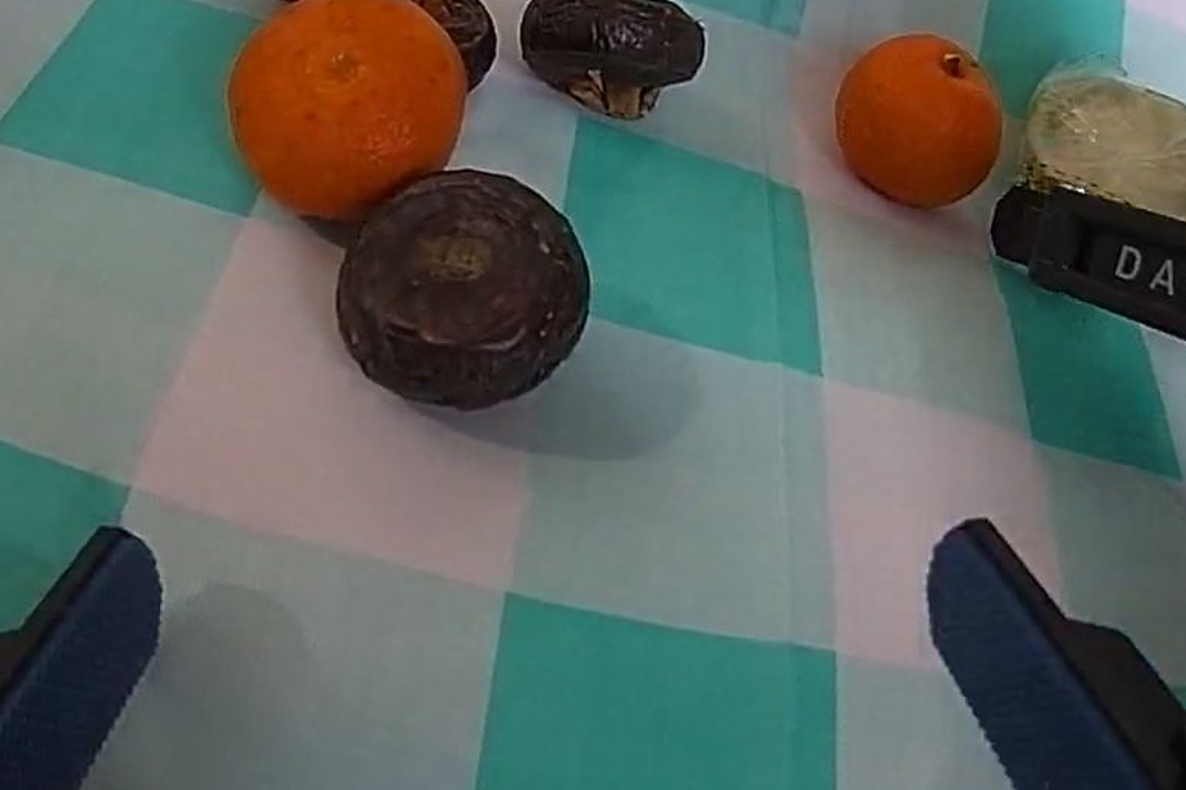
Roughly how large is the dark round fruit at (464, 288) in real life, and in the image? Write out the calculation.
Real size ≈ 3.8 cm
Opposite edges: (341, 268), (588, 309)
Size in pixels = √((588 − 341)² + (309 − 268)²) = 250 px
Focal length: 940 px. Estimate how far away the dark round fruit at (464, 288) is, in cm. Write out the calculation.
Distance = focal length × real size / size in pixels = 940 × 3.8 / 250 = 14.3 cm
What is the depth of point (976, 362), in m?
0.198
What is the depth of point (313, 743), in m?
0.111
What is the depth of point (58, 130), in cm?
16.4
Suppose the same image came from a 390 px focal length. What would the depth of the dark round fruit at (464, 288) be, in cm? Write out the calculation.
Distance = focal length × real size / size in pixels = 390 × 3.8 / 250 = 5.9 cm
